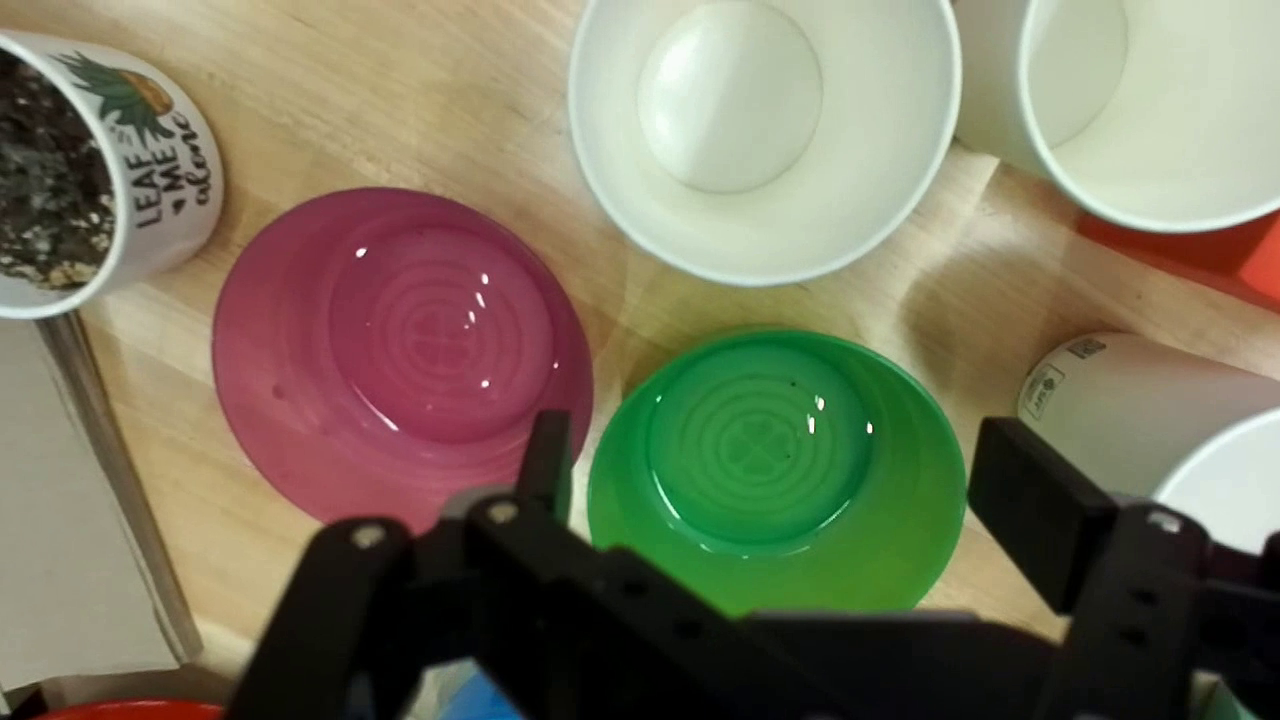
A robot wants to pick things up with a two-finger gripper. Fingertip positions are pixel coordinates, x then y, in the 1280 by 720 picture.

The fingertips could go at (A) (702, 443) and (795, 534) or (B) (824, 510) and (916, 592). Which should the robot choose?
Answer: B

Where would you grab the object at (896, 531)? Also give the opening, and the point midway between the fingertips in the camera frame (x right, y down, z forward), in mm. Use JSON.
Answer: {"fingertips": [[873, 438], [965, 415]], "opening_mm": 32, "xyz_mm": [96, 23, 253]}

